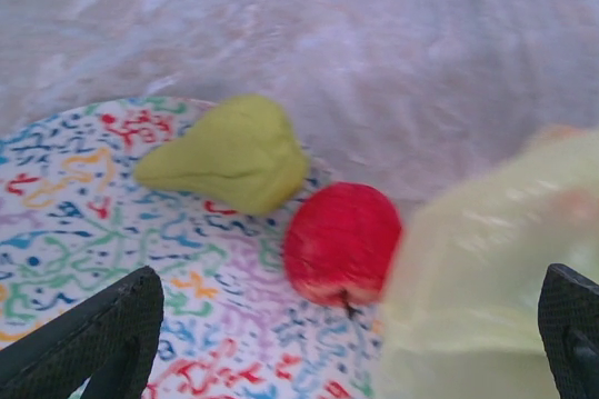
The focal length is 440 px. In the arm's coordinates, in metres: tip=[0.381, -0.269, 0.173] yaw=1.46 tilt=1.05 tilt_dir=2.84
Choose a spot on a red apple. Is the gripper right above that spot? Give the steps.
Red apple: pixel (341, 243)
Spot straight below the gripper: (256, 352)
Gap right in the picture: about 0.028 m
Gap up in the picture: about 0.043 m
Picture right, in the arm's axes = (cos(yaw), sin(yaw)) = (cos(1.46), sin(1.46)) = (0.111, 0.994)
Picture up, in the arm's axes = (-sin(yaw), cos(yaw)) = (-0.994, 0.111)
Move = gap right * picture right + gap up * picture up = 0.028 * (0.111, 0.994) + 0.043 * (-0.994, 0.111) = (-0.040, 0.033) m
Goal = tip + move = (0.381, -0.269) + (-0.040, 0.033) = (0.341, -0.236) m
Distance to move = sqrt((-0.040)^2 + 0.033^2) = 0.052 m
Lined up (within 0.02 m)? 0.052 >= 0.02, so no
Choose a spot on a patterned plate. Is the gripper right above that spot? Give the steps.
Patterned plate: pixel (58, 217)
Spot straight below the gripper: (256, 352)
Gap right in the picture: about -0.111 m
Gap up in the picture: about 0.061 m
Picture right, in the arm's axes = (cos(yaw), sin(yaw)) = (cos(1.46), sin(1.46)) = (0.111, 0.994)
Picture up, in the arm's axes = (-sin(yaw), cos(yaw)) = (-0.994, 0.111)
Move = gap right * picture right + gap up * picture up = -0.111 * (0.111, 0.994) + 0.061 * (-0.994, 0.111) = (-0.073, -0.104) m
Goal = tip + move = (0.381, -0.269) + (-0.073, -0.104) = (0.308, -0.373) m
Distance to move = sqrt((-0.073)^2 + (-0.104)^2) = 0.127 m
Lined up (within 0.02 m)? 0.127 >= 0.02, so no
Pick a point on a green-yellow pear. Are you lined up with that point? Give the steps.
Green-yellow pear: pixel (230, 152)
Spot straight below the gripper: (256, 352)
Gap right in the picture: about -0.029 m
Gap up in the picture: about 0.082 m
Picture right, in the arm's axes = (cos(yaw), sin(yaw)) = (cos(1.46), sin(1.46)) = (0.111, 0.994)
Picture up, in the arm's axes = (-sin(yaw), cos(yaw)) = (-0.994, 0.111)
Move = gap right * picture right + gap up * picture up = -0.029 * (0.111, 0.994) + 0.082 * (-0.994, 0.111) = (-0.085, -0.020) m
Goal = tip + move = (0.381, -0.269) + (-0.085, -0.020) = (0.296, -0.289) m
Distance to move = sqrt((-0.085)^2 + (-0.020)^2) = 0.087 m
Lined up (within 0.02 m)? 0.087 >= 0.02, so no
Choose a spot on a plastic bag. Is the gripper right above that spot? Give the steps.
Plastic bag: pixel (513, 260)
Spot straight below the gripper: (256, 352)
Gap right in the picture: about 0.090 m
Gap up in the picture: about 0.028 m
Picture right, in the arm's axes = (cos(yaw), sin(yaw)) = (cos(1.46), sin(1.46)) = (0.111, 0.994)
Picture up, in the arm's axes = (-sin(yaw), cos(yaw)) = (-0.994, 0.111)
Move = gap right * picture right + gap up * picture up = 0.090 * (0.111, 0.994) + 0.028 * (-0.994, 0.111) = (-0.018, 0.093) m
Goal = tip + move = (0.381, -0.269) + (-0.018, 0.093) = (0.363, -0.176) m
Distance to move = sqrt((-0.018)^2 + 0.093^2) = 0.095 m
Lined up (within 0.02 m)? 0.095 >= 0.02, so no
